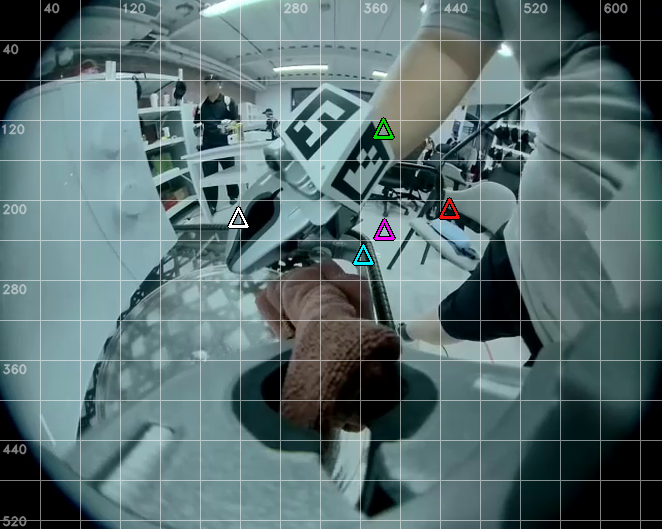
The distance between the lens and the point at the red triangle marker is 88.8cm.
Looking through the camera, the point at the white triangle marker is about 15.6cm away.
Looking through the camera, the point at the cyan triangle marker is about 21.9cm away.
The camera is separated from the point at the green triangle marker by 8.9cm.
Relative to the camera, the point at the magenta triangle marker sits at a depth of 162.3cm.
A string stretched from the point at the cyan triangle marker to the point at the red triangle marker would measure 107.1cm.
